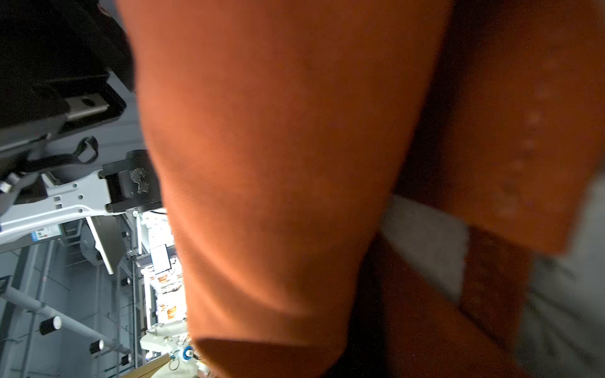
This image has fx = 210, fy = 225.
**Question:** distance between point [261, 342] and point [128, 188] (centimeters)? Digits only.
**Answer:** 34.1

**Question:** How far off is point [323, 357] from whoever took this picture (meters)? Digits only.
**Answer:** 0.060

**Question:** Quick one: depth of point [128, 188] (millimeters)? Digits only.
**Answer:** 305

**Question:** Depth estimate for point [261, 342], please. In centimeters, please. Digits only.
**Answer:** 5.6

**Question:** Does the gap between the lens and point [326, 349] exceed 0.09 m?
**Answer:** no

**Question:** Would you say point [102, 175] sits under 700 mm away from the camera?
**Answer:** yes

